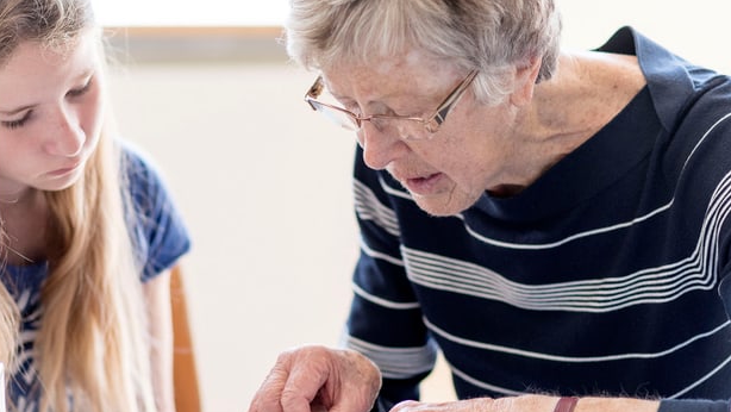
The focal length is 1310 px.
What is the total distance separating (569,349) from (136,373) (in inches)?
26.2

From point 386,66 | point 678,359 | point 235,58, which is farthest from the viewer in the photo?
point 235,58

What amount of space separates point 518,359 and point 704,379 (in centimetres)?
24

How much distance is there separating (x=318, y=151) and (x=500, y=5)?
5.82ft

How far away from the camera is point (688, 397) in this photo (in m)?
1.66

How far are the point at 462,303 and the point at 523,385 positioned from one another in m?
0.14

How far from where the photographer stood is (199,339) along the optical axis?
10.4 feet

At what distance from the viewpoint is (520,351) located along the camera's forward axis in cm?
173

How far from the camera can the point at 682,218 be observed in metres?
1.53

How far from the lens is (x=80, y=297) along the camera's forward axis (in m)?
1.87

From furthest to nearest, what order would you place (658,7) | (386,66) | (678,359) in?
1. (658,7)
2. (678,359)
3. (386,66)

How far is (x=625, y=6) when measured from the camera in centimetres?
397

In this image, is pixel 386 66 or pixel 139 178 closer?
pixel 386 66

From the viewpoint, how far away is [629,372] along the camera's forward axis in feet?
5.48

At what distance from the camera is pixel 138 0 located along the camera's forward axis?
3323 millimetres

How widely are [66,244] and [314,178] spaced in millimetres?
1319

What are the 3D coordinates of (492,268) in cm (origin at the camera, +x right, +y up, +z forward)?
(16, -8, 170)

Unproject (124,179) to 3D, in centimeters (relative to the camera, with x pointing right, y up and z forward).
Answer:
(-37, 4, 199)

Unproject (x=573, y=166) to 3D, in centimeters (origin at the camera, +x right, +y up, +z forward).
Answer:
(25, 5, 158)

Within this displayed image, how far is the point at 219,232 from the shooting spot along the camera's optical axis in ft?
10.3

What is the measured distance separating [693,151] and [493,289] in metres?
0.34

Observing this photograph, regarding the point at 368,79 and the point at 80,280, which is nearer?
the point at 368,79

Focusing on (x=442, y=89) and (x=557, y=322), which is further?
(x=557, y=322)
